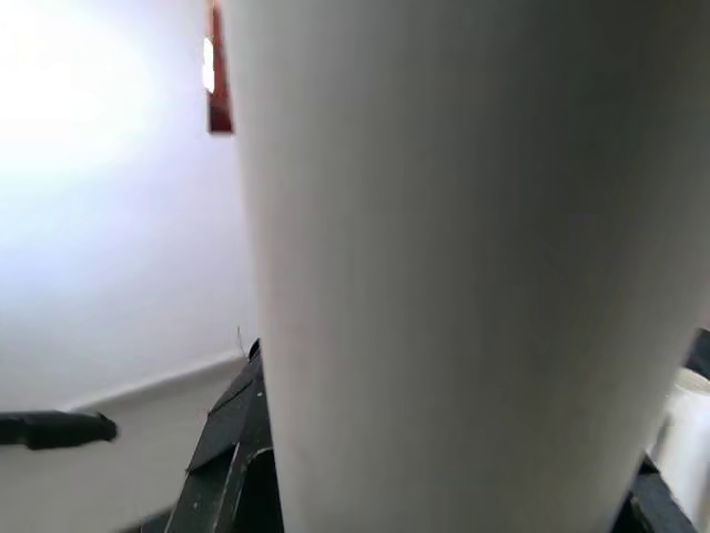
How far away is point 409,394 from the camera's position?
0.177ft

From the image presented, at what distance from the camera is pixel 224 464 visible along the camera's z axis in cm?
6.3

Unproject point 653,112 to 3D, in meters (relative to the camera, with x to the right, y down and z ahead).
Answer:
(0.029, -0.014, 0.043)

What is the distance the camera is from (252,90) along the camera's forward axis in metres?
0.05

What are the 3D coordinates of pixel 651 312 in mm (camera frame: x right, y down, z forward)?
(34, 6, 52)

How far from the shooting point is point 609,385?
5.4 cm

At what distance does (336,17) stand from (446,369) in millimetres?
39

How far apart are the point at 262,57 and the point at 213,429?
0.180 feet

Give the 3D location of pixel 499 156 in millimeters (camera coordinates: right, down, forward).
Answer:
(14, -10, 44)

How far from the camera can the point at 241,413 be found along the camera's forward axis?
0.228 ft

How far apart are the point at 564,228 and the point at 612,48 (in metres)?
0.02

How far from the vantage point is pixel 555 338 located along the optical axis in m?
0.05

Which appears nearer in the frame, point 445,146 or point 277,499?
point 445,146

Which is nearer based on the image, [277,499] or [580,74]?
[580,74]

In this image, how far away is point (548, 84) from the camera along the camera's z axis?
0.138ft

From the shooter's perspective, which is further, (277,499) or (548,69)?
(277,499)

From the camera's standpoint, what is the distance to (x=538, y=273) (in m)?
0.05

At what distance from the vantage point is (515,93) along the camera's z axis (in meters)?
0.04

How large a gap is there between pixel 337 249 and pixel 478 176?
17 mm
